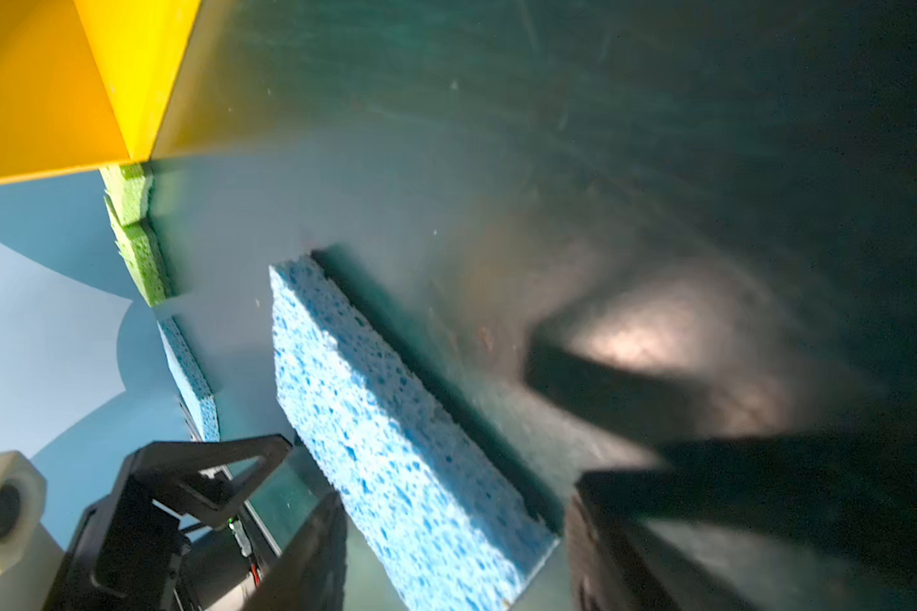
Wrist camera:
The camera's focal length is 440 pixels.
### If I rotate the picture 90 degrees clockwise, is the gripper below or above the green sponge seen at <135, 237>?
below

### Looking from the camera, where would a wedge on the light blue sponge seen at <438, 512> stop it from drifting sideways into the green sponge seen at <135, 237>, left or right?
left

